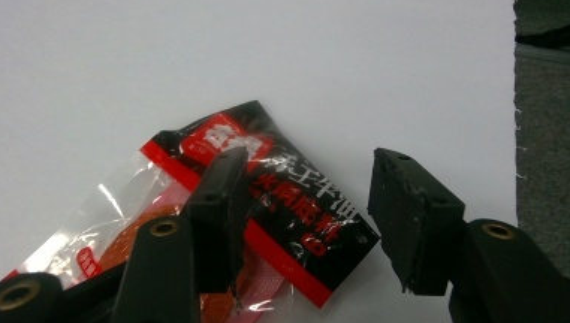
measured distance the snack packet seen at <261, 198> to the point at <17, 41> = 23.9 cm
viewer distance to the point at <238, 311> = 12.9 cm
